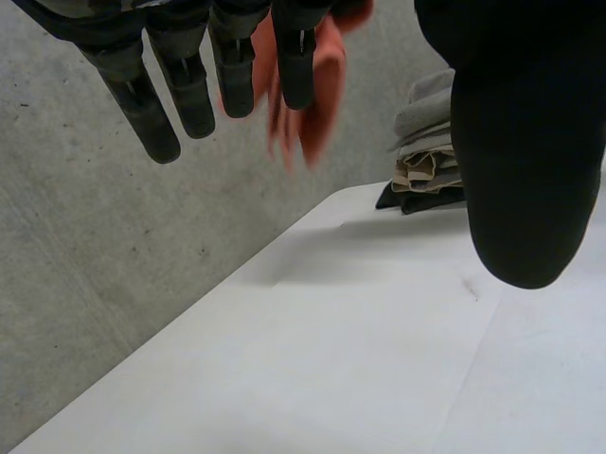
### How far from the camera would you say point (x=347, y=141) is?
a: 9.3 in
b: 43.1 in
c: 20.0 in
b

### How far from the camera would you say point (x=44, y=196) is?
a: 15.1 in
b: 22.5 in
c: 33.3 in
d: 49.4 in
b

### How far from the camera would you say point (x=61, y=164) is?
a: 49.2 in
b: 23.1 in
c: 10.8 in
b

### How far from the camera would you say point (x=345, y=104) is?
a: 62.5 in
b: 29.7 in
c: 43.0 in
c

### How far from the camera would you say point (x=43, y=122) is?
a: 11.6 in
b: 22.6 in
b

